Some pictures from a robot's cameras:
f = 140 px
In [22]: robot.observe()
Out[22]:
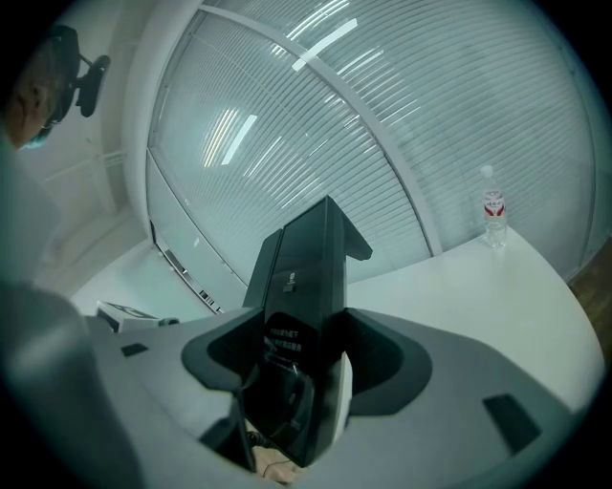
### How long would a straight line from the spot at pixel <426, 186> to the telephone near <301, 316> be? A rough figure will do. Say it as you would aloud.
Fifty centimetres.

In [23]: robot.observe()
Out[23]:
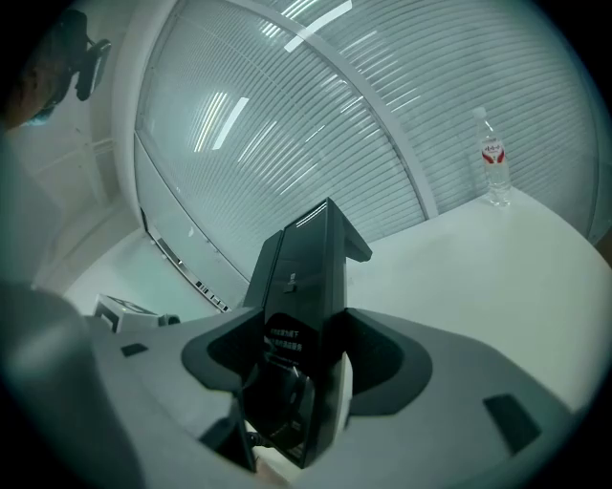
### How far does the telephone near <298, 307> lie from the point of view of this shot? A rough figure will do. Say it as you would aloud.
Ten centimetres.

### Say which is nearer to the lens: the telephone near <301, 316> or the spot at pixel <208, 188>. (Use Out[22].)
The telephone near <301, 316>.

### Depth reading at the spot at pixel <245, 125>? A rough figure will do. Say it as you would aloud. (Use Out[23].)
Forty-two centimetres.

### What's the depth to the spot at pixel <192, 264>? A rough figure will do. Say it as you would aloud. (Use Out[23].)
One hundred thirty-four centimetres.

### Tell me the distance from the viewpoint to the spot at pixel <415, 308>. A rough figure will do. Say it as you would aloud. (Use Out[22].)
Thirty-three centimetres.

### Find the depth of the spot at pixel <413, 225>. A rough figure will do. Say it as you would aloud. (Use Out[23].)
Forty centimetres.

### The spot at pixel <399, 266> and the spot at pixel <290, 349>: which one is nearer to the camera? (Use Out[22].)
The spot at pixel <290, 349>.

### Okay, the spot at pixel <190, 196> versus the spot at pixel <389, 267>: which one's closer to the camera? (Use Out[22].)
The spot at pixel <389, 267>.

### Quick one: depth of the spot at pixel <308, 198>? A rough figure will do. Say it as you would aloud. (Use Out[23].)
Fifty-two centimetres.

